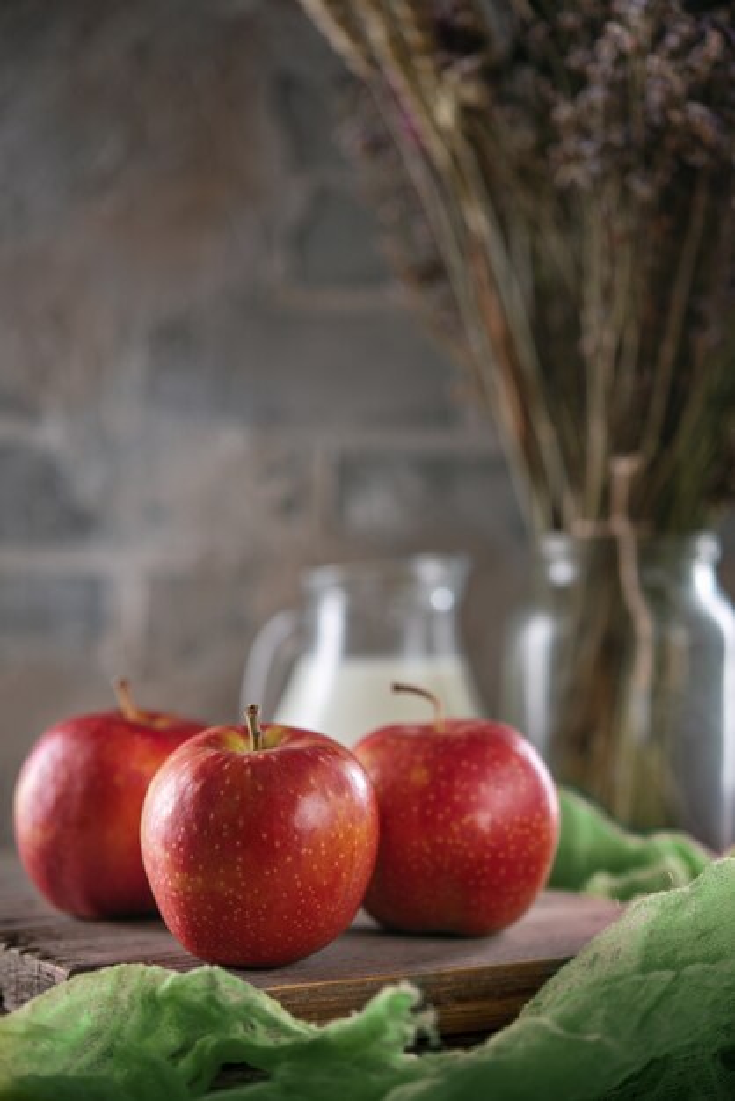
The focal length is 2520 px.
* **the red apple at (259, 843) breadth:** 0.08 metres
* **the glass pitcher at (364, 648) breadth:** 0.10 metres
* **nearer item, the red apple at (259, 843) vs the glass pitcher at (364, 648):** the red apple
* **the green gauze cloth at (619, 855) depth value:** 0.95 metres
